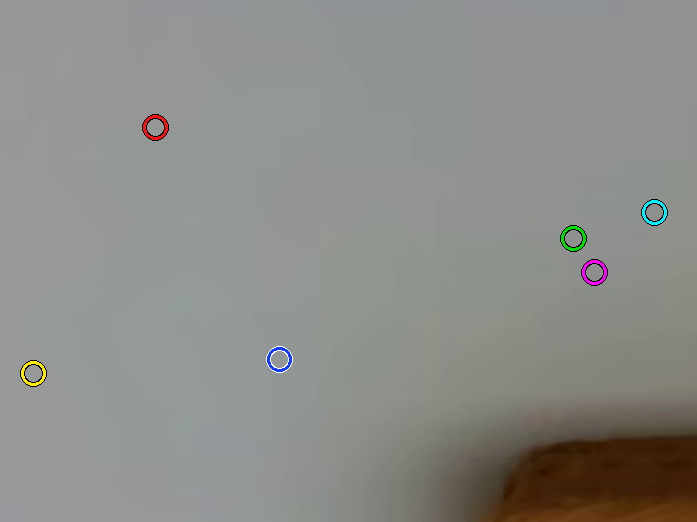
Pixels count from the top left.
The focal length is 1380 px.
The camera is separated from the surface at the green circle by 17.9 in.
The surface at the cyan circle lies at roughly 17.6 in from the camera.
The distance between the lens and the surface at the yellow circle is 19.8 in.
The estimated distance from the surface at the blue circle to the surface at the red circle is 4.1 in.
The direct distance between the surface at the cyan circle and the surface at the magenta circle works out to 1.2 in.
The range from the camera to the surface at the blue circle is 19.5 in.
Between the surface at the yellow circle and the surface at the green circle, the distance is 7.8 in.
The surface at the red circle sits 17.1 in from the camera.
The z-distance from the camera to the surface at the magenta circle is 18.3 in.
